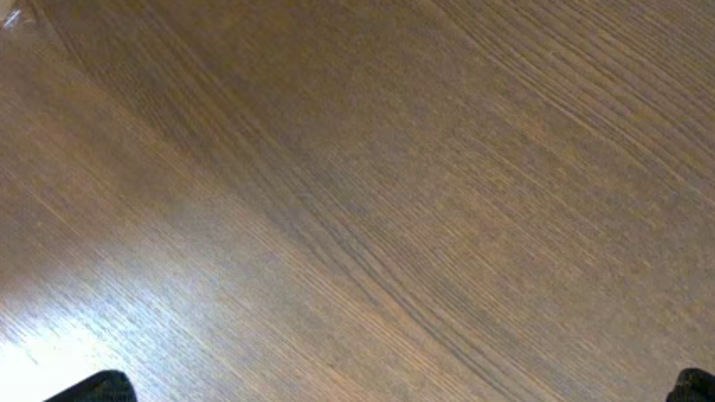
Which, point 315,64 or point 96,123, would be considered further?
point 96,123

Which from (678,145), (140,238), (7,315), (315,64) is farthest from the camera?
(7,315)

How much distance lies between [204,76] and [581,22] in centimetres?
25.2

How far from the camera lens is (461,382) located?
0.346 m

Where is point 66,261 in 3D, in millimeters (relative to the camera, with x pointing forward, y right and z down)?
(426, -214, 45)

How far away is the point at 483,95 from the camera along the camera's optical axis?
1.108 ft

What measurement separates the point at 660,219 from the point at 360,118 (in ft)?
0.644

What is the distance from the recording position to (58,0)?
42.1cm

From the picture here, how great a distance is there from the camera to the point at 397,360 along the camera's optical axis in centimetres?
35.8

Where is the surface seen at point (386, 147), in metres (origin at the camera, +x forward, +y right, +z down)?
(0.356, 0.019, -0.035)

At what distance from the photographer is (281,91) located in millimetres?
375

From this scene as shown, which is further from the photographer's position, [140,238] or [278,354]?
[140,238]

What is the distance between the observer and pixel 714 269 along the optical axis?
302 millimetres

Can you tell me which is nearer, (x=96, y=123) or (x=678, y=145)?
(x=678, y=145)

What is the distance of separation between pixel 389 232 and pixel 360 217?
0.071 ft

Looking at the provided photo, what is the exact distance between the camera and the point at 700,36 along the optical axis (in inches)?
11.87

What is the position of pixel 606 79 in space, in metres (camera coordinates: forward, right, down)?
(0.317, 0.151, -0.073)

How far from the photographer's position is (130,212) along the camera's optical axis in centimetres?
40.9

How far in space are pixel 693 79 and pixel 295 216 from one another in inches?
10.35

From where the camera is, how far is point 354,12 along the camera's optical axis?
1.180 ft

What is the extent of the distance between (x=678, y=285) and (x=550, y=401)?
10.6 cm

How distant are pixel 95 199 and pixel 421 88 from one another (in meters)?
0.252

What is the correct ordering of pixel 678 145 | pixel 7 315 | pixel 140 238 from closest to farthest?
pixel 678 145, pixel 140 238, pixel 7 315
